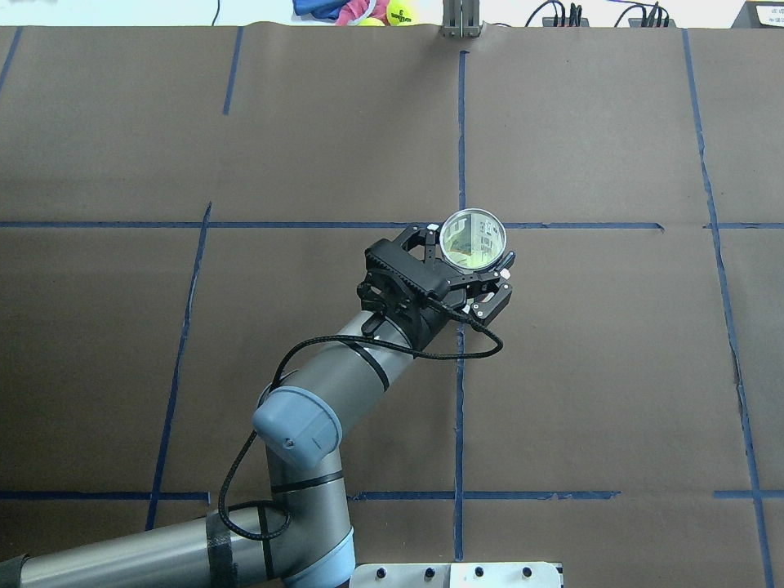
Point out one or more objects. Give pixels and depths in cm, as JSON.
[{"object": "spare tennis ball on desk", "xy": [398, 12], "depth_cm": 112.0}, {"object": "blue cloth", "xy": [326, 11], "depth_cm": 117.3}, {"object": "pink cloth", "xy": [354, 10], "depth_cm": 116.1}, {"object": "aluminium frame post", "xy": [461, 18], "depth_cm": 99.2}]
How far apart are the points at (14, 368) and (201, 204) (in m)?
0.345
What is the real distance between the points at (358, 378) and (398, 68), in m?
0.676
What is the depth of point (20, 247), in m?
0.878
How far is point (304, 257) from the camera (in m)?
0.878
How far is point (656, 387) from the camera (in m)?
0.810
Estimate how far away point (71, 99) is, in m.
0.976
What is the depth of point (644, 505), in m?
0.757
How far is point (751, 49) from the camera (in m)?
1.025
